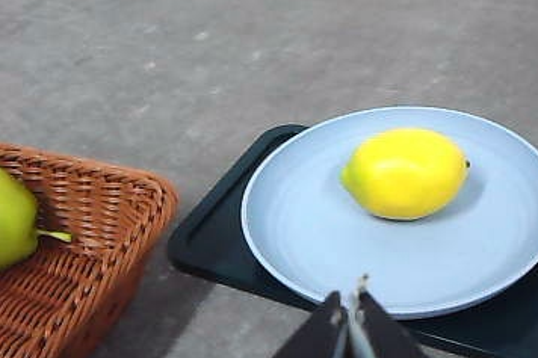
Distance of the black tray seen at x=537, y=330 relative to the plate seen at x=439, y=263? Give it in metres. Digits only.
0.07

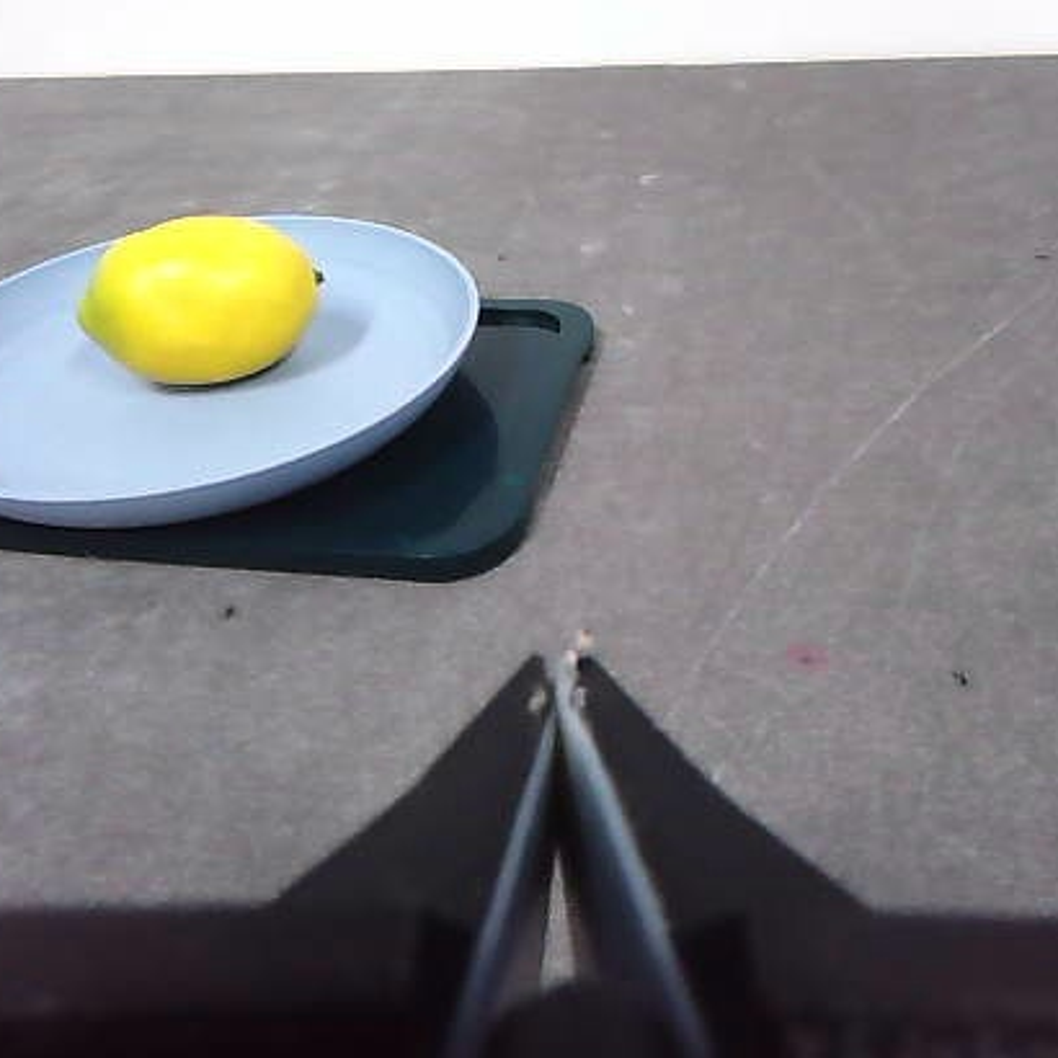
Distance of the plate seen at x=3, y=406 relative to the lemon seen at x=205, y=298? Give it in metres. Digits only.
0.09

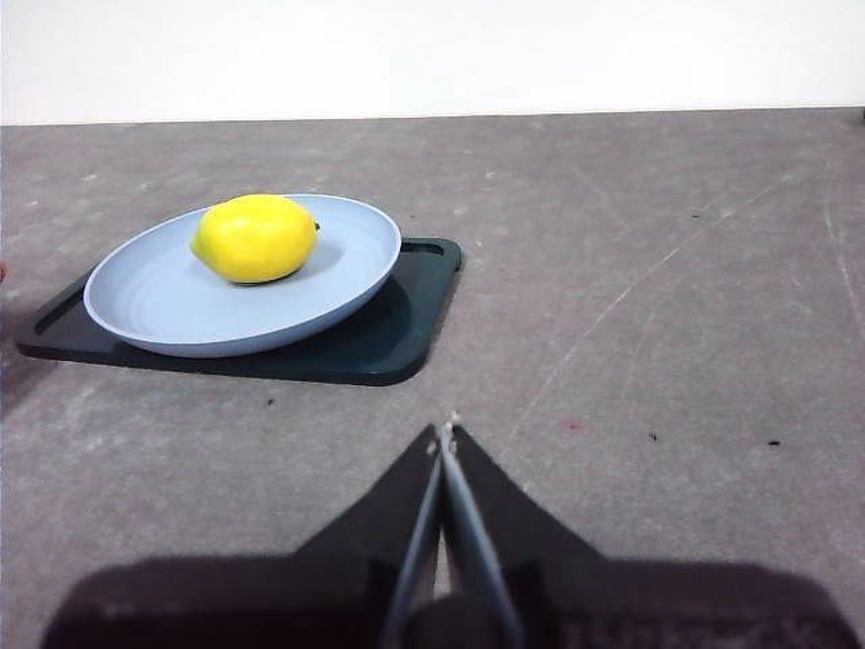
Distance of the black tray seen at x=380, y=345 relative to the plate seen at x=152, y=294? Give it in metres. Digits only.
0.17

